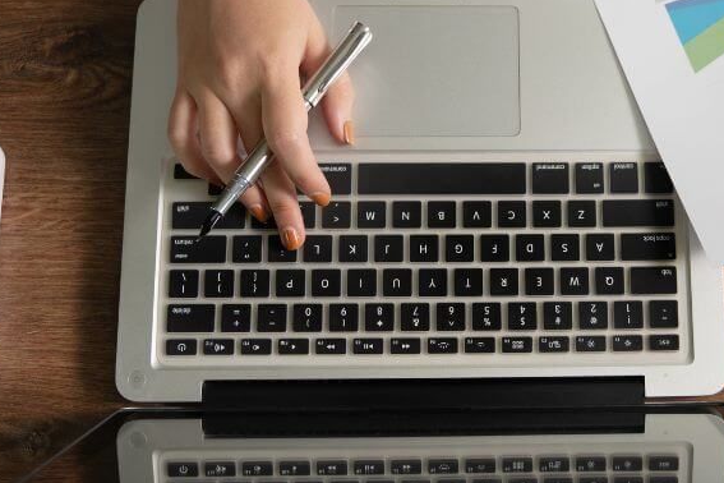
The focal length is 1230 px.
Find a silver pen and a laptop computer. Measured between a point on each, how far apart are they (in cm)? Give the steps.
Silver pen: at (310, 102), depth ≈ 62.3 cm
Laptop computer: at (423, 314), depth ≈ 60.6 cm
Offset in the image plane ≈ 12.1 cm
Depth offset = 62.3 − 60.6 = 1.7 cm
Straight-line distance = √(offset in the image plane² + depth offset²) = √(12.1² + 1.7²) = 12.2 cm
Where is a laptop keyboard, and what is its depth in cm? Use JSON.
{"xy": [434, 267], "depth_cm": 61.3}
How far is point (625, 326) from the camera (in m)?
0.609
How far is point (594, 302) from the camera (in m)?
0.610
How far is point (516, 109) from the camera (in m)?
0.639
